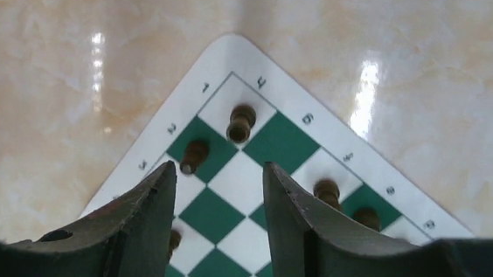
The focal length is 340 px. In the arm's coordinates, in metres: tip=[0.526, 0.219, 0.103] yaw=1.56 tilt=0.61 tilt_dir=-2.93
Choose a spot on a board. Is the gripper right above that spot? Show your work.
Board: at (219, 267)
Going straight down, the gripper lands at: (233, 136)
Offset right in the image ~ -0.015 m
Offset up in the image ~ -0.120 m
Image right, in the arm's axes = (cos(yaw), sin(yaw)) = (cos(1.56), sin(1.56)) = (0.011, 1.000)
Image up, in the arm's axes = (-sin(yaw), cos(yaw)) = (-1.000, 0.011)
Move = offset right * image right + offset up * image up = -0.015 * (0.011, 1.000) + (-0.120) * (-1.000, 0.011) = (0.120, -0.016) m
Goal = tip + move = (0.526, 0.219) + (0.120, -0.016) = (0.646, 0.203) m
Length of the move = sqrt(0.120**2 + (-0.016)**2) = 0.121 m
Lined up (within 0.02 m)? 0.121 >= 0.02, so no
